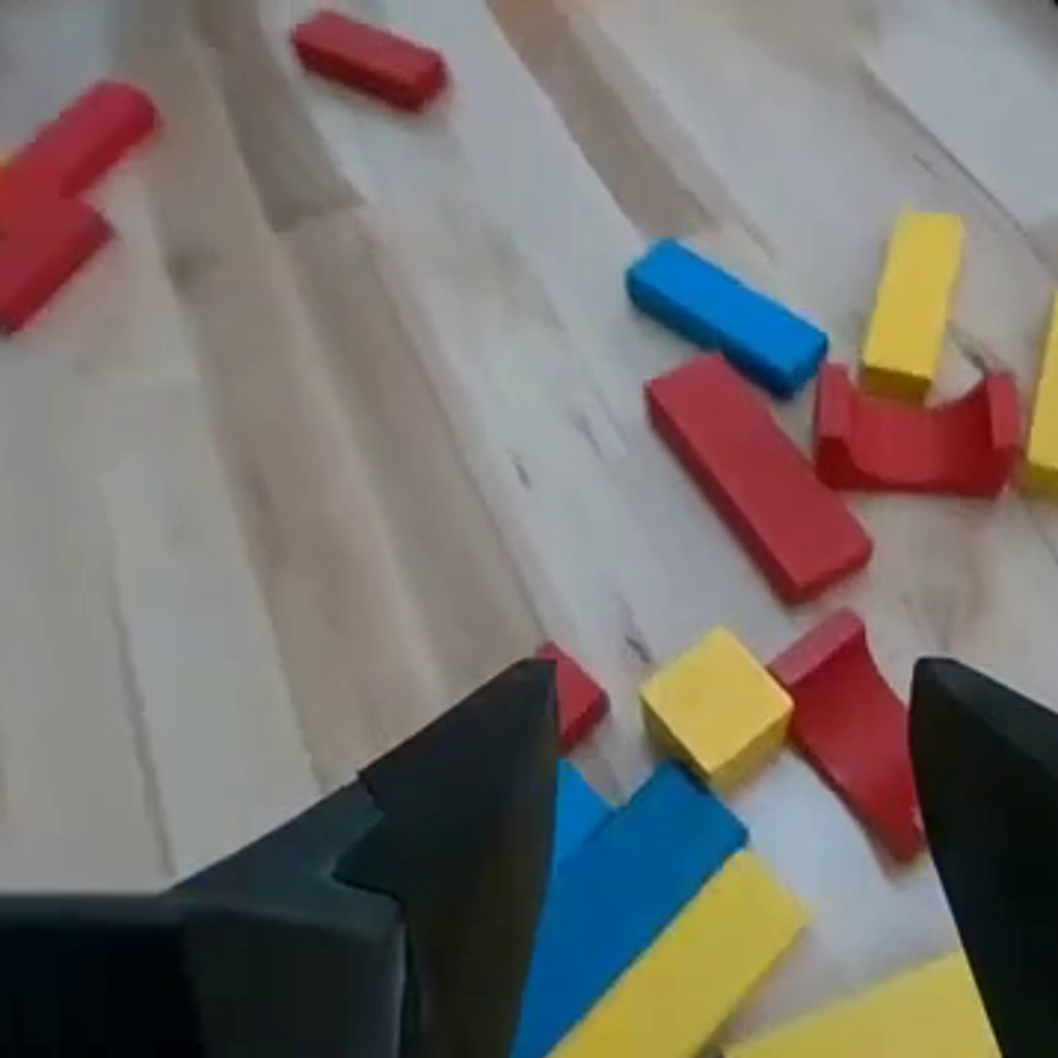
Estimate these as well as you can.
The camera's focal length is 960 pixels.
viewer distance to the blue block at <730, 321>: 33.4 cm.
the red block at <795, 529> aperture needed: 3.1 cm.
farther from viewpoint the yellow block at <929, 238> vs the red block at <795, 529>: The yellow block.
